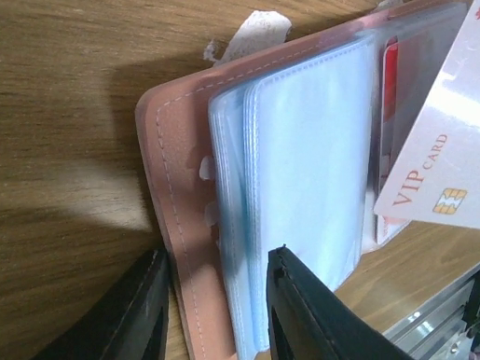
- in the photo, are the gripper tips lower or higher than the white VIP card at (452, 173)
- lower
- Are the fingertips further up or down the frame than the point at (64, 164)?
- down
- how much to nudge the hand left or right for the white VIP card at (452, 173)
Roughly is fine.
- right by 84 mm
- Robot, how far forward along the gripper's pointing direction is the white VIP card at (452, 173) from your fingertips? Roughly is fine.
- 40 mm
